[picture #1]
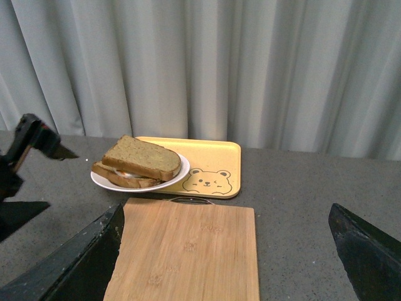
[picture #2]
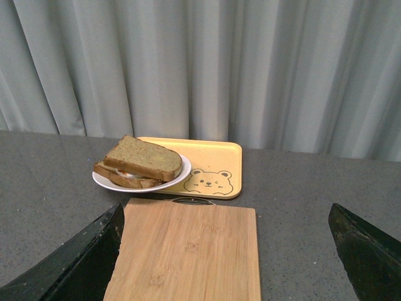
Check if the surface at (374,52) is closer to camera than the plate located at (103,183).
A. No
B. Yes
A
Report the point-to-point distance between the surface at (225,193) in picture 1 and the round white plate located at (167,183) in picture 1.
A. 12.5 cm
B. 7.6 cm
A
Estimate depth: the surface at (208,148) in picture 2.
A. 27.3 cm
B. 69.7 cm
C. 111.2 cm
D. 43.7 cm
B
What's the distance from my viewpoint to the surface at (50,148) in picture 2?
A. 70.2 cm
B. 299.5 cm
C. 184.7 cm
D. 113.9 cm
A
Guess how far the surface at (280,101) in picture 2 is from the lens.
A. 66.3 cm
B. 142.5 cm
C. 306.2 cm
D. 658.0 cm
A
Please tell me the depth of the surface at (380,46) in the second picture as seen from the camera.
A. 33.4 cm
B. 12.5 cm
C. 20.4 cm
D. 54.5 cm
D
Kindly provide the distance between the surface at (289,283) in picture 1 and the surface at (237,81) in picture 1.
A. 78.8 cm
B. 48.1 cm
B
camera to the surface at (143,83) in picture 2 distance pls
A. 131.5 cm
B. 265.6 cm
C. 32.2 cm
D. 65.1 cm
D
